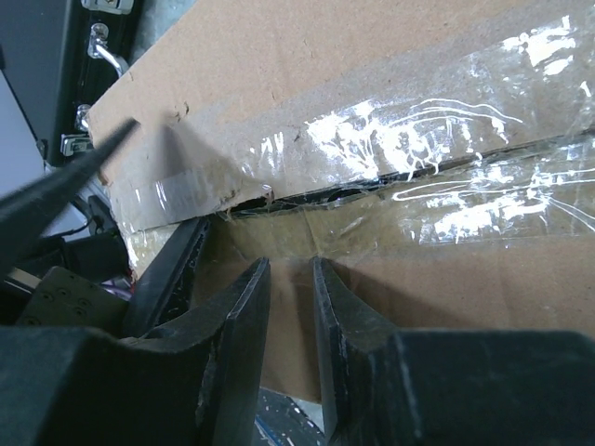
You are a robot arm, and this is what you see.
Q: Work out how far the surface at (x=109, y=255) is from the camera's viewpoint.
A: It's about 0.456 m away.
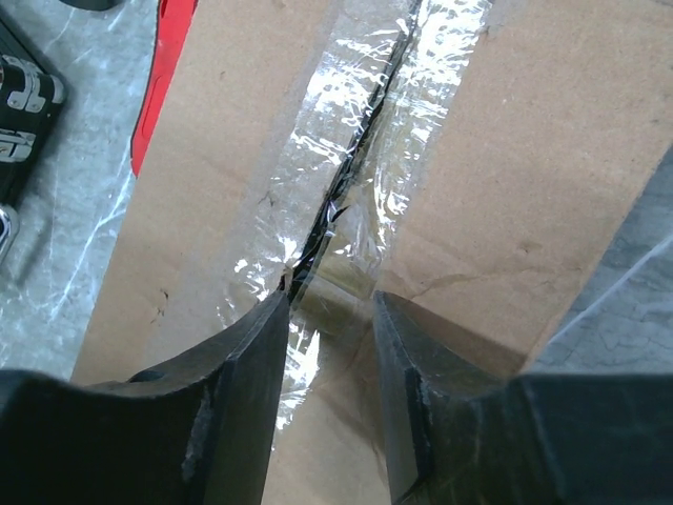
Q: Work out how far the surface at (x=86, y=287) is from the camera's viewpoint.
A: It's about 0.341 m away.
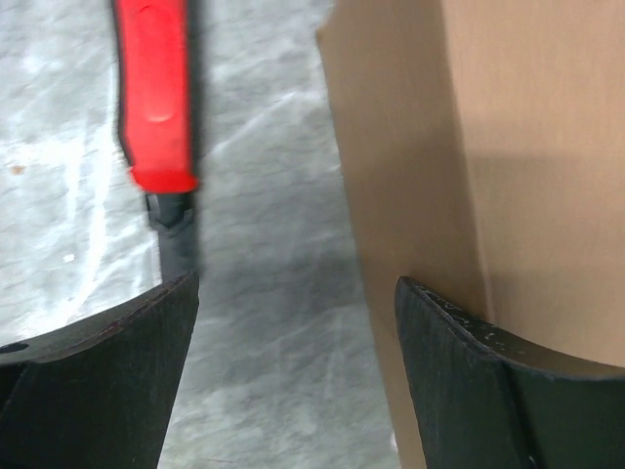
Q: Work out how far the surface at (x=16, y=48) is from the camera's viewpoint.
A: It's about 0.155 m away.
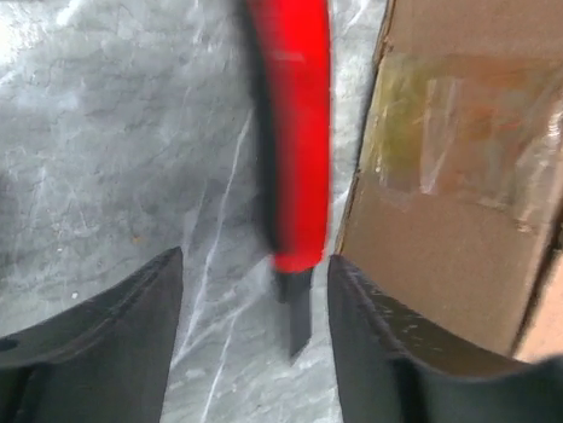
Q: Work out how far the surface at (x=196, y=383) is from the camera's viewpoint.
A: It's about 0.220 m away.
